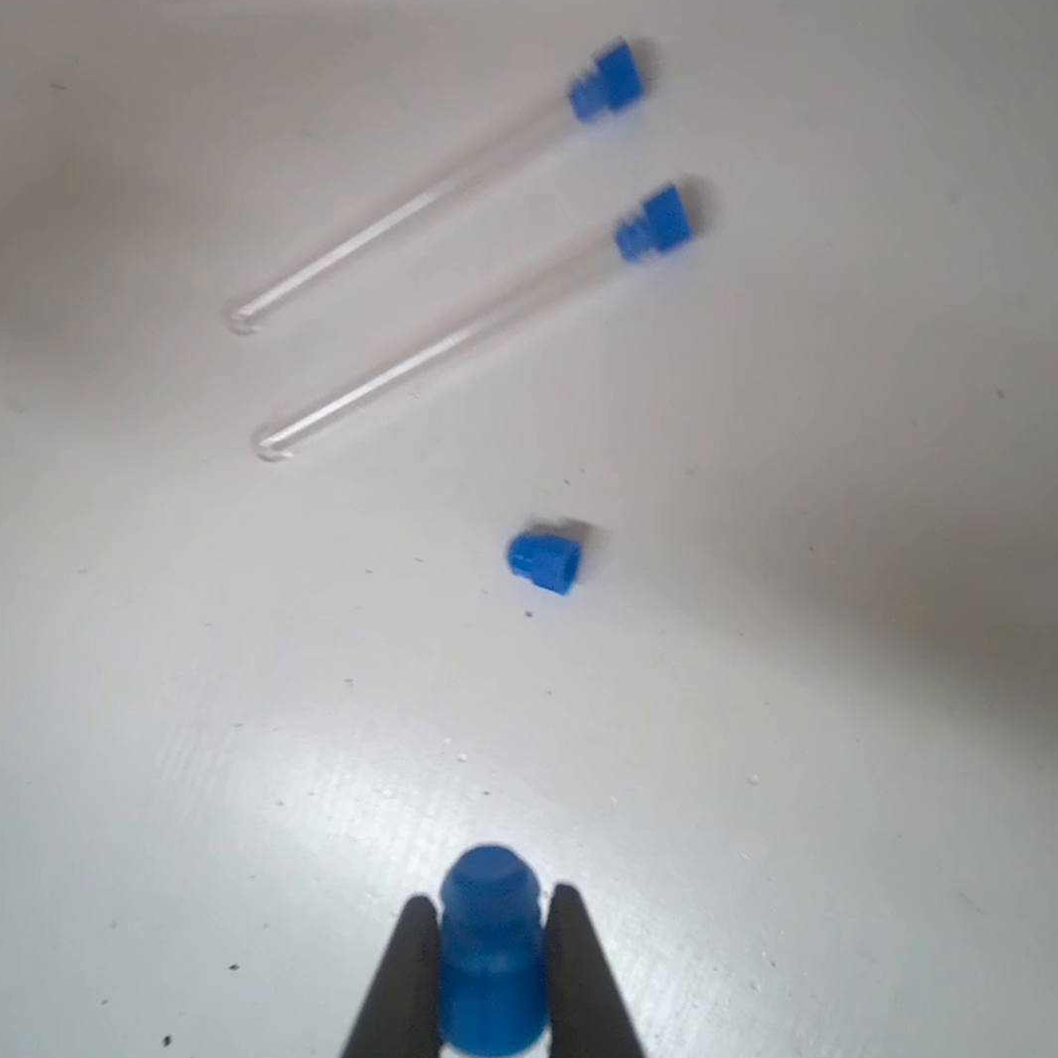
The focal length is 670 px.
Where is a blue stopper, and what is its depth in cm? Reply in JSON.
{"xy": [490, 890], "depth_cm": 8.8}
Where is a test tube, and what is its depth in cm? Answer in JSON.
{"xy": [609, 85], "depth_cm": 20.1}
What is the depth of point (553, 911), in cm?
8.9
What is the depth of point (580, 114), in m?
0.209
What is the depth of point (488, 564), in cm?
21.2
